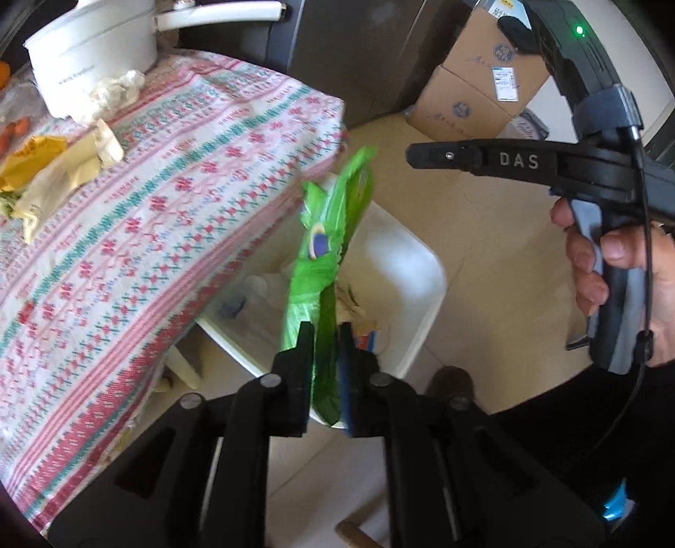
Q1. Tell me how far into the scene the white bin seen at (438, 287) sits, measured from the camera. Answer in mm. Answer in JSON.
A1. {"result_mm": 272}

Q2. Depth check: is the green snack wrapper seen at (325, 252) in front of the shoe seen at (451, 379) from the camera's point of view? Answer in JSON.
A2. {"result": true}

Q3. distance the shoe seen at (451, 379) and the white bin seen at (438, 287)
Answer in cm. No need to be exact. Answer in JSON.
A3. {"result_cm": 32}

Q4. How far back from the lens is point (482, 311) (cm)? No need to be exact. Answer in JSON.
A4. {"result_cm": 60}

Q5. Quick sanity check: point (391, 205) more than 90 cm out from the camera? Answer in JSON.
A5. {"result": false}

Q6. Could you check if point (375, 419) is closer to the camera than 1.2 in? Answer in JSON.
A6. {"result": false}

